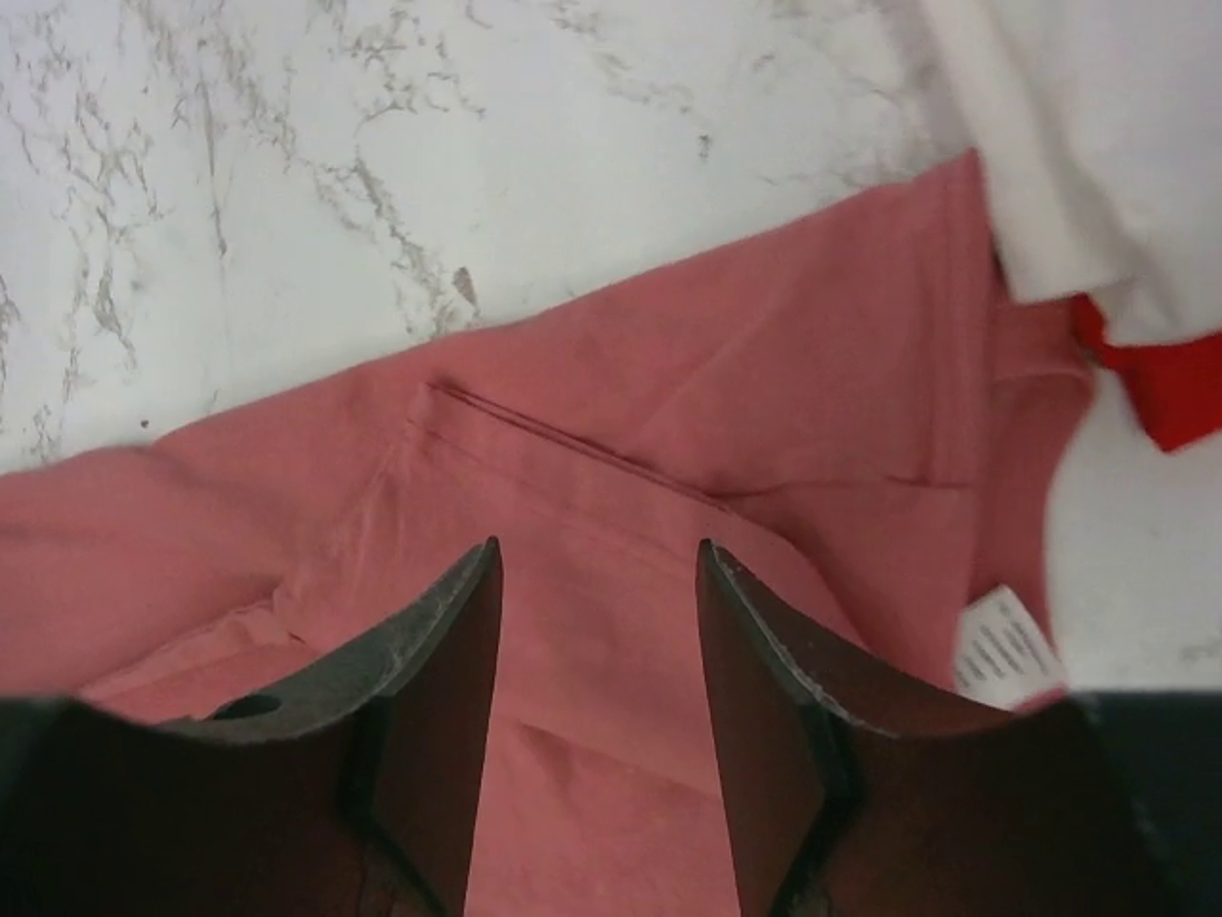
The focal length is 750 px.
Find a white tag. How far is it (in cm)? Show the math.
Pixel: (1007, 663)
Edges: (955, 683), (1040, 630)
Span in the image = √((1040 − 955)² + (683 − 630)²) = 100 px
Actual span ≈ 2.5 cm
Distance = focal length × actual span ÷ span in the image = 750 × 2.5 ÷ 100 = 18.8 cm
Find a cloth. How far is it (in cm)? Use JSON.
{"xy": [825, 396], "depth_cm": 19.4}
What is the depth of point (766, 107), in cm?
22.7
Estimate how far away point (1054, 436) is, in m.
0.191
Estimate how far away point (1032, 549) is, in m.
0.192
